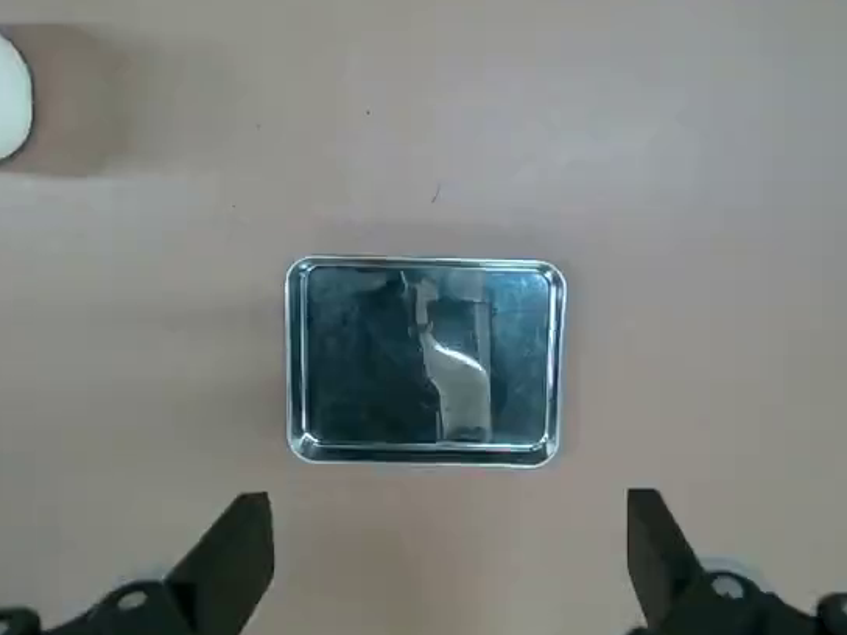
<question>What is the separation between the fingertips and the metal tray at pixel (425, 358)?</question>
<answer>roughly 17.2 in</answer>
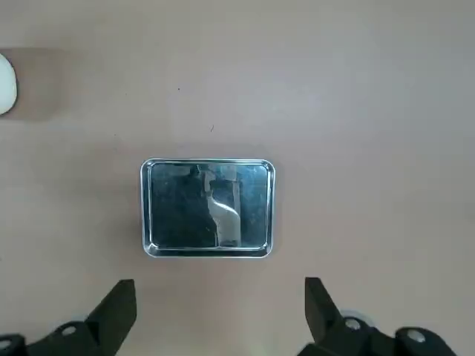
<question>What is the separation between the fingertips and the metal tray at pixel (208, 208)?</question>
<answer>roughly 17.1 in</answer>
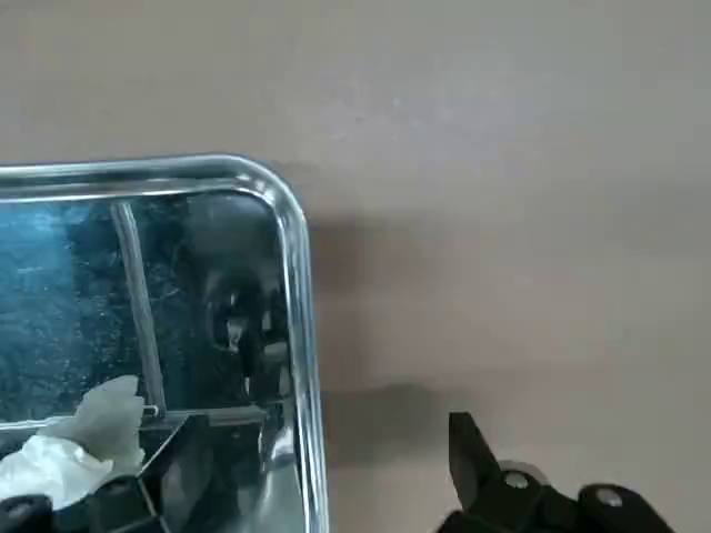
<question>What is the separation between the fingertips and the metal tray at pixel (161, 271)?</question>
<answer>roughly 3.2 in</answer>
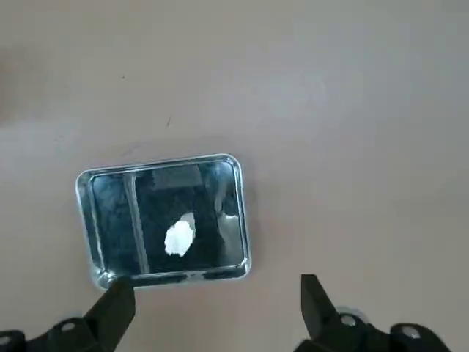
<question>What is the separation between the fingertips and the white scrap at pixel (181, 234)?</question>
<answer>roughly 12.8 in</answer>
